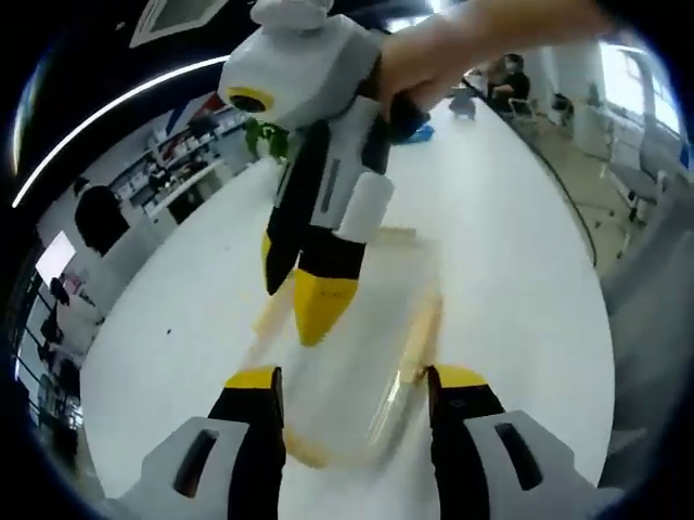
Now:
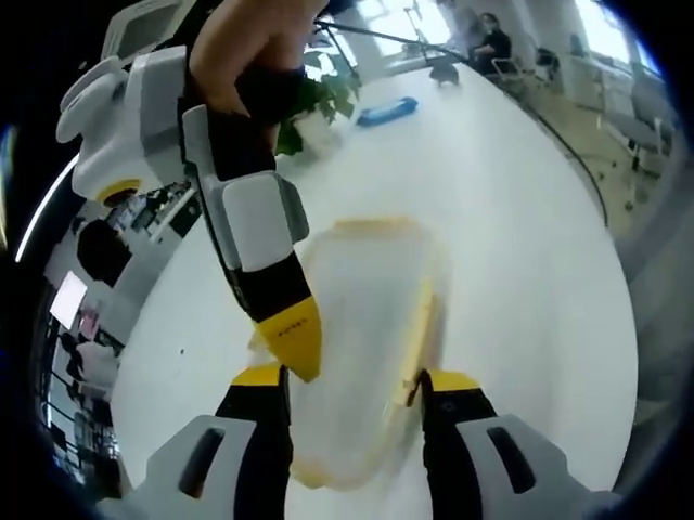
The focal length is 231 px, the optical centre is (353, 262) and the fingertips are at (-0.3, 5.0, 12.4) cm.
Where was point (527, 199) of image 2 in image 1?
[524, 232]
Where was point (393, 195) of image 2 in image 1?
[403, 210]
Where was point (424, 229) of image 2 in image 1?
[429, 243]
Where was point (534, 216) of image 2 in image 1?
[528, 247]
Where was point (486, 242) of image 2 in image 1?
[483, 263]
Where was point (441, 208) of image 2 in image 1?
[446, 228]
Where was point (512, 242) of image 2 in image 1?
[507, 266]
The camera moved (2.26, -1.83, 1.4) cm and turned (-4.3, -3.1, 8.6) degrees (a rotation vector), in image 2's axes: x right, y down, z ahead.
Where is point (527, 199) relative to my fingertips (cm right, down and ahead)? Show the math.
Match in image 1: (524, 232)
Lens distortion: too large to triangulate
Depth by eye: about 20.3 cm
Right of the camera: about 20.1 cm
Down from the camera: about -7.2 cm
Offset = (right, down, depth) - fingertips = (20.1, -7.2, 20.3) - (-0.3, 5.0, 12.4) = (20.4, -12.2, 7.9) cm
If I closed now, would that point be between the fingertips? no
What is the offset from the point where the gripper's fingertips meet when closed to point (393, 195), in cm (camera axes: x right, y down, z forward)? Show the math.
Match in image 1: (403, 210)
Lens distortion: small
Corrected for the turn = (403, 210) rotated by (4.3, 3.1, -8.6) degrees = (407, 183)
Shift in x = 407 - 393 = 14 px
Pixels from centre = 407 - 353 = 54 px
Depth = (focal length * move right - pixels from centre * move ahead) / shift = (231 * 2.26 - 54 * 1.4) / 14 = (522.06 - 75.6) / 14 = 446.46 / 14 = 31.9 cm
Right of the camera: about 5.7 cm
Down from the camera: about -9.6 cm
Offset = (right, down, depth) - fingertips = (5.7, -9.6, 31.9) - (-0.3, 5.0, 12.4) = (6.0, -14.6, 19.5) cm
If I closed now, would that point be between the fingertips? no
